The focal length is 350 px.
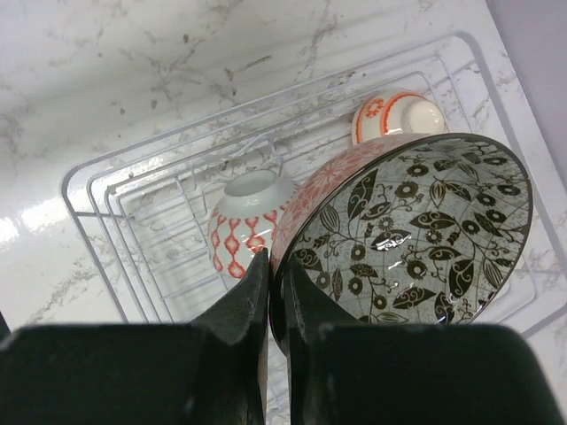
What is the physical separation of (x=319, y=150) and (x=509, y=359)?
1.304 feet

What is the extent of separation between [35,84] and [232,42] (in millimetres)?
213

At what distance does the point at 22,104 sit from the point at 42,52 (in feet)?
0.194

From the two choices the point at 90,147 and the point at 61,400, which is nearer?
the point at 61,400

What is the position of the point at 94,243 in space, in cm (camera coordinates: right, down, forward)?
(-19.4, 3.1, 35.6)

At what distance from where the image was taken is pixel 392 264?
0.620 feet

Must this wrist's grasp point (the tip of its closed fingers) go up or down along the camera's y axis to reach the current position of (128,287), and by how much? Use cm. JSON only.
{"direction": "down", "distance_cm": 5.7}

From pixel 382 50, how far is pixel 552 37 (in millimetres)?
220

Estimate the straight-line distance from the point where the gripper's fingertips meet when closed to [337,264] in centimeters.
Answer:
4.7

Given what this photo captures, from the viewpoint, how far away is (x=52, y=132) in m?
0.353

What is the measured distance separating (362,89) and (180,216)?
27.3 cm

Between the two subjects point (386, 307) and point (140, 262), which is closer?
point (386, 307)

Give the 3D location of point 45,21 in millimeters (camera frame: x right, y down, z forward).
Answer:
(-247, -201, 359)

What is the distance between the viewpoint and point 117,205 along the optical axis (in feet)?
1.191

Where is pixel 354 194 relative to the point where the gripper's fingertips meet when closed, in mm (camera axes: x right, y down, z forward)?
(38, -30, 21)

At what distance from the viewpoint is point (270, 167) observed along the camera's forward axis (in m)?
0.403

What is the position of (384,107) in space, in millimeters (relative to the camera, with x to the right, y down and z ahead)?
(112, -115, 376)

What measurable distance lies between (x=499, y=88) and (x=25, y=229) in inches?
24.24

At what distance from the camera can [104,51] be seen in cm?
37.0

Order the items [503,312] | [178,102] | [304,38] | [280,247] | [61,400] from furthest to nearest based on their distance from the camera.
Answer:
[503,312]
[304,38]
[178,102]
[280,247]
[61,400]

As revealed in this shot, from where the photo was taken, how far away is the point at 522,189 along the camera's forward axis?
0.152m

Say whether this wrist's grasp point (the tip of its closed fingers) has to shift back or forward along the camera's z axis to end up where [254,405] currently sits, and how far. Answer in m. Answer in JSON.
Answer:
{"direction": "back", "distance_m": 0.083}

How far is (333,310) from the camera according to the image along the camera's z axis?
0.087m

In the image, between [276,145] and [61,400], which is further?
[276,145]

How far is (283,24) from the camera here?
1.376 ft

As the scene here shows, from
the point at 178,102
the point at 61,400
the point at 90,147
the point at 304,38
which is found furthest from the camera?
the point at 304,38

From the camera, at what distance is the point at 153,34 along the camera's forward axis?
0.383m
